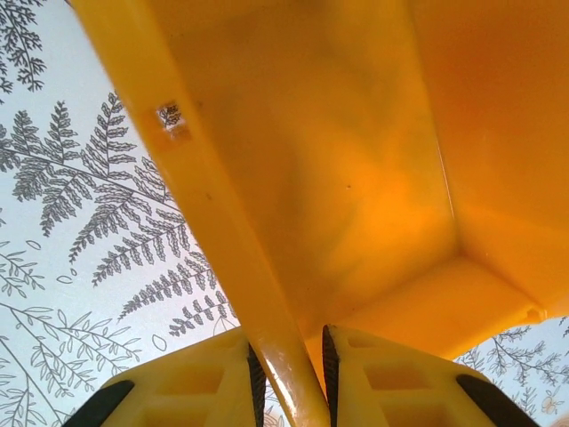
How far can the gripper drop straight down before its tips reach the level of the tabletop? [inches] The tips are 2.5 in up.
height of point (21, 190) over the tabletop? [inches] Its height is 0.0 in.
